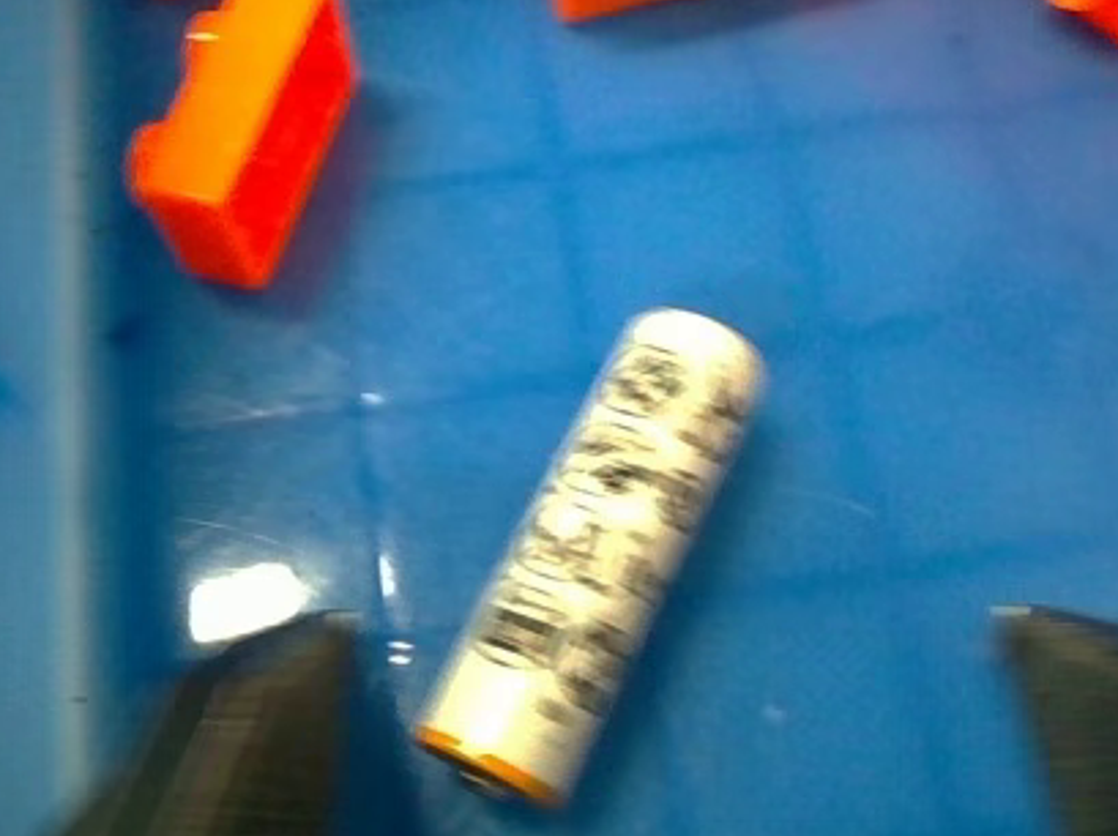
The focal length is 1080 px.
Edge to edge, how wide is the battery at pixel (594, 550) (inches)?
approx. 0.6 in
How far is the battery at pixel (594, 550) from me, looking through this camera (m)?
approx. 0.097 m
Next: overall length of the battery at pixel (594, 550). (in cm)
approx. 4.9 cm
